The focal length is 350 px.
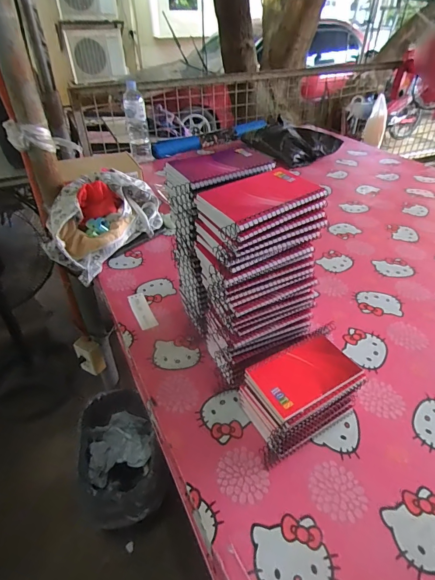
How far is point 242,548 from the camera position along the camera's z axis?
1.235 ft

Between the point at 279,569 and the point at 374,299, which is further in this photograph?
the point at 374,299

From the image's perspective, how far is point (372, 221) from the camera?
94.2cm

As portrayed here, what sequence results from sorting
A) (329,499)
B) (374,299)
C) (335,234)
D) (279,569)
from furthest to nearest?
(335,234) > (374,299) > (329,499) > (279,569)

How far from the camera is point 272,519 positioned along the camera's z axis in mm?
397

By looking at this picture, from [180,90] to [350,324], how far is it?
1.256 meters

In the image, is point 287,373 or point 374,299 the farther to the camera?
point 374,299

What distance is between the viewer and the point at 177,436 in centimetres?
48.3

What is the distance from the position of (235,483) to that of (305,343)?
200 millimetres

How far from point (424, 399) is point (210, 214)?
16.32 inches

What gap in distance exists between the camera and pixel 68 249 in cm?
78.2

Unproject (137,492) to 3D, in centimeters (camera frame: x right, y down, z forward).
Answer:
(-20.8, 52.5, 90.1)

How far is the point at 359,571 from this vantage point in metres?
0.359

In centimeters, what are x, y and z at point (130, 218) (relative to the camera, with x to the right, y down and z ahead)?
(-21.0, -17.2, 84.2)

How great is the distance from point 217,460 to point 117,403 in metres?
0.773

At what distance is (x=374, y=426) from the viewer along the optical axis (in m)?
0.480

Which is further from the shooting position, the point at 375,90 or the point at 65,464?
the point at 375,90

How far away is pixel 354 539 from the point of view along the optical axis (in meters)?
0.380

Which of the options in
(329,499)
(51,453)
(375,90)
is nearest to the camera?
(329,499)

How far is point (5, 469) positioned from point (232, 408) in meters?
1.074

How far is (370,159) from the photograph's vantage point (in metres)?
1.309

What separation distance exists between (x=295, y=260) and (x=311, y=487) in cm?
27.9

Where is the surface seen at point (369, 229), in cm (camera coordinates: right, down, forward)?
(39.3, -15.6, 90.2)
